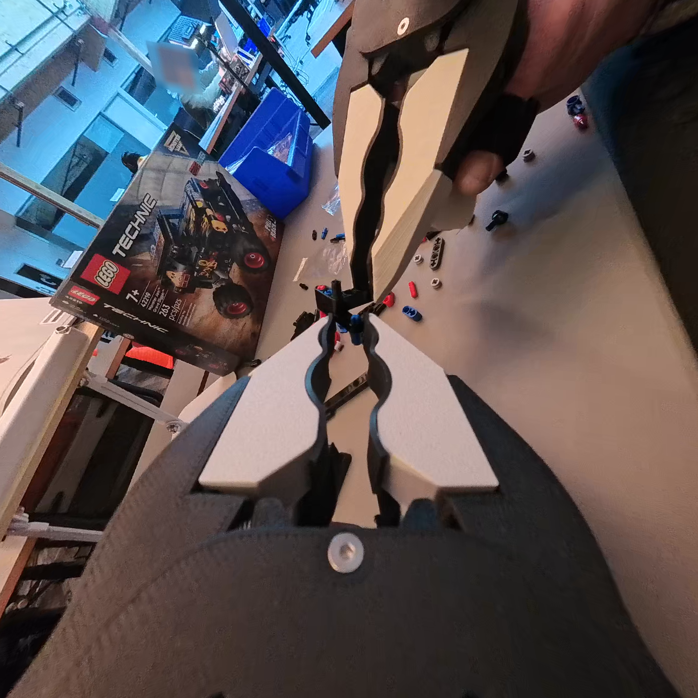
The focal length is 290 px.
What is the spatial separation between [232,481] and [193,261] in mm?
348

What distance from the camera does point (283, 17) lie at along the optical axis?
162.24 inches

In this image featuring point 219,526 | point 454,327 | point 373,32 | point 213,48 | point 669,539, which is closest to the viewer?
point 219,526

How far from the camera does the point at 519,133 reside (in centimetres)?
12.7

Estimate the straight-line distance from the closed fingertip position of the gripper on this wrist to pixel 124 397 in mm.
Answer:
338

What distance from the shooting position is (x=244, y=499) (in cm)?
6.1

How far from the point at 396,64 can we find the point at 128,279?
0.287 meters

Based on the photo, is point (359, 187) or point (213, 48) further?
point (213, 48)

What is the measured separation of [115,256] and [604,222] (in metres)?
0.388

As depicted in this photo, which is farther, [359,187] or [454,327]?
[454,327]

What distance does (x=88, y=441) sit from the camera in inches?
43.31

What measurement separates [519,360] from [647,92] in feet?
0.535

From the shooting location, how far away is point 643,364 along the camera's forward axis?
13.3 cm

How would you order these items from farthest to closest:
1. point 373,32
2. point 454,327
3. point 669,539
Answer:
point 454,327, point 373,32, point 669,539

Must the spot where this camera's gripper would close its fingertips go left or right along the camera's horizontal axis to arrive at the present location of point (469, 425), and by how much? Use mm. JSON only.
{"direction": "right", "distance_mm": 32}

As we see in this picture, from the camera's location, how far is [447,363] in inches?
7.83

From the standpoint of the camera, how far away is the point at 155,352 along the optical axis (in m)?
2.657

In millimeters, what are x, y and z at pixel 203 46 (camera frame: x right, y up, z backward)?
(-1124, 2337, -2262)

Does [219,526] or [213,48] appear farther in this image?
[213,48]

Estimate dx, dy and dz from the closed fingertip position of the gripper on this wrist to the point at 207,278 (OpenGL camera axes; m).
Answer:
(-0.172, 0.070, -0.202)

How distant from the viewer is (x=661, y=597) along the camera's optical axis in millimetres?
105

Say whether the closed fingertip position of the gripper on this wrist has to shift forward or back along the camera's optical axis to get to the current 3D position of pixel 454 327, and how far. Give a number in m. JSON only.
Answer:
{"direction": "forward", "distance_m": 0.054}

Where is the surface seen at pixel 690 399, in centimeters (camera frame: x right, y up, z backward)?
(14.0, -2.1, -12.0)

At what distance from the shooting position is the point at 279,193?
1.540 feet

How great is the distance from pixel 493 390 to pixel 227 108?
9.556ft

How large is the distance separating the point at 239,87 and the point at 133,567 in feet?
10.925

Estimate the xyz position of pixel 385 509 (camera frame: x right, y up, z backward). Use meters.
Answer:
(0.023, -0.101, -0.186)
